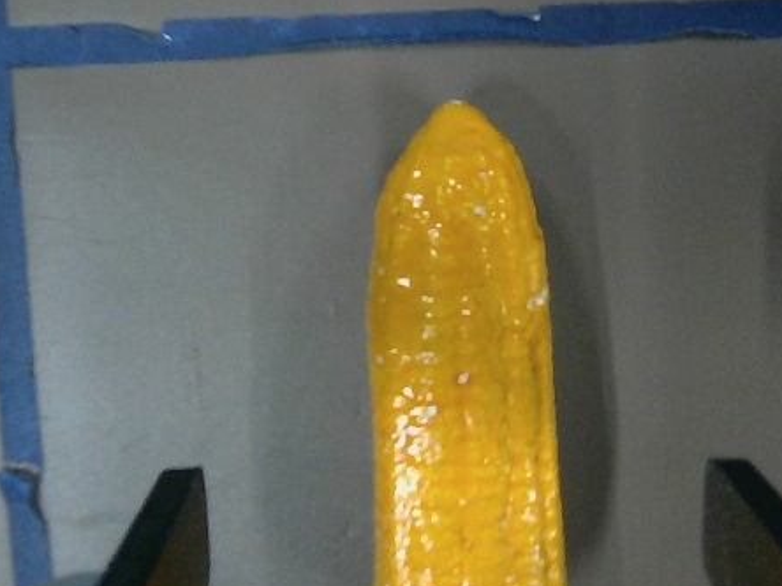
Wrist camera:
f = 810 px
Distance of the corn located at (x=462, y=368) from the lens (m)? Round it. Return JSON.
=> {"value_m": 0.17}
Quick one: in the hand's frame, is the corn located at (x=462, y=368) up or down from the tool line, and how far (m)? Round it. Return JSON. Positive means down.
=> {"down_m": -0.02}
